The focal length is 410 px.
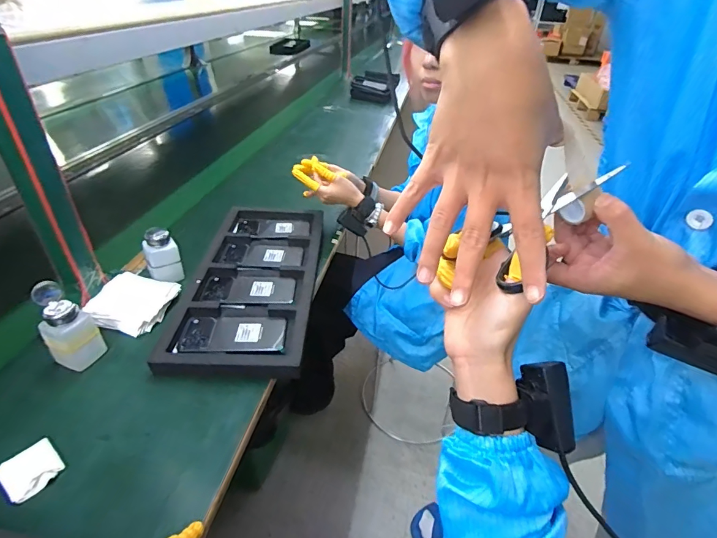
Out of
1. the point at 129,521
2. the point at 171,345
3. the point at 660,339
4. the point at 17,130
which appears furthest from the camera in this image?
the point at 171,345

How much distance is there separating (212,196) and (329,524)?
0.925m

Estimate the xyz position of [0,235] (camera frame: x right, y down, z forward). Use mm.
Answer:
(-939, -87, 1080)

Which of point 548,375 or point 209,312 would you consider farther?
point 209,312

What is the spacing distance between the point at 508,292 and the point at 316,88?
1.990m

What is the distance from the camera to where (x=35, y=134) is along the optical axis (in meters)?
0.535

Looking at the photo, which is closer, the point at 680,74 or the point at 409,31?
the point at 409,31

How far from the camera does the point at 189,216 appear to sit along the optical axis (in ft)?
3.270

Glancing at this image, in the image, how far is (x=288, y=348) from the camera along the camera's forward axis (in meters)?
0.638

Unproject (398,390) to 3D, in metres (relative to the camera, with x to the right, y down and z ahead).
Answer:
(0.141, 0.431, 1.457)

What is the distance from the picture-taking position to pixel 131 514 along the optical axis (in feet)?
1.507

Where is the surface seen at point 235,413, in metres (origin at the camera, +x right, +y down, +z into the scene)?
(-0.167, 0.197, 0.556)

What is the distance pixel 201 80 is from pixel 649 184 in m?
2.468

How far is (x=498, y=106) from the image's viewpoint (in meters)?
0.269

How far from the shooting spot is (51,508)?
0.462 metres

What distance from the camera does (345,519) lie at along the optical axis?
110.9cm

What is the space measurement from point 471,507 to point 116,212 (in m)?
1.420

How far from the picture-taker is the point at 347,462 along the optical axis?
4.061 feet

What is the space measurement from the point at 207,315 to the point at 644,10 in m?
0.678

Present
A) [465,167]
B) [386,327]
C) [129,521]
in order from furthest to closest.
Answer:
[386,327], [129,521], [465,167]

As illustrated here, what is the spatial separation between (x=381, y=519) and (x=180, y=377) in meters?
0.804

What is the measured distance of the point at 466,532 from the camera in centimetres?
32.6

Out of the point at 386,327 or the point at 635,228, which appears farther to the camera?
the point at 386,327
